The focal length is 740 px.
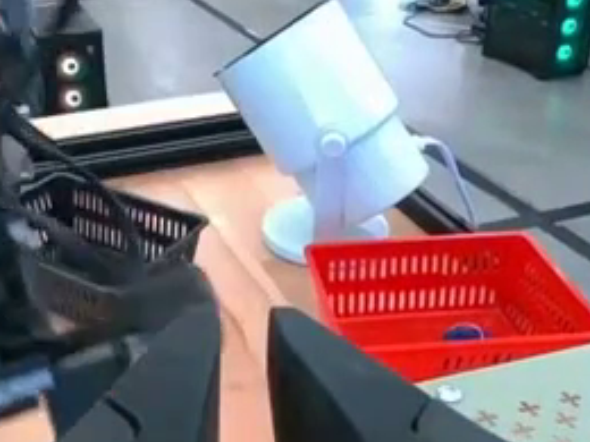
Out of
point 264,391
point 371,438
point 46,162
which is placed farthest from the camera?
point 46,162

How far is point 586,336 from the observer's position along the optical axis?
1.404ft

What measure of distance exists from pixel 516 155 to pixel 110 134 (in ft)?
7.615

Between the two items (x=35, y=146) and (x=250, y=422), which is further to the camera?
(x=35, y=146)

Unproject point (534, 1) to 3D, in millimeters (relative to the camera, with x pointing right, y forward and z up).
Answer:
(1065, 3527, 1001)

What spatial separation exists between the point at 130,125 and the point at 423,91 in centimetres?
276.3

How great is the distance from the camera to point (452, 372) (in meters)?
0.427

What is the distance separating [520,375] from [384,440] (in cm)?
21.7

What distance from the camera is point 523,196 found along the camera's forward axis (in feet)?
8.384

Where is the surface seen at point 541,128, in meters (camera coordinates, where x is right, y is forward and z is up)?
(0.947, 3.065, 0.367)

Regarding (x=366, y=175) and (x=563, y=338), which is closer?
(x=563, y=338)

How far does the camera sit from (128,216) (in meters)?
0.564

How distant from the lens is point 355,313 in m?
0.514

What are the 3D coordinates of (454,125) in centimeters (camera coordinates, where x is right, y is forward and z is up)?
(62.2, 307.0, 38.2)

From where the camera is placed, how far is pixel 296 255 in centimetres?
58.3

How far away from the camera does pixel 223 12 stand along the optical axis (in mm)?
4320

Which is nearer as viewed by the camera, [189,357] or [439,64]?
[189,357]

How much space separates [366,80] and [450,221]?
0.499ft

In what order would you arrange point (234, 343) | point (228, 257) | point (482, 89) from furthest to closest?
1. point (482, 89)
2. point (228, 257)
3. point (234, 343)

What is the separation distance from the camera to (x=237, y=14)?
426.2 cm

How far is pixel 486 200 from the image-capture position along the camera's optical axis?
253.3 centimetres

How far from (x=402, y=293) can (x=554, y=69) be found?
10.864 ft

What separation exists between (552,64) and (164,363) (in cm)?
372.1
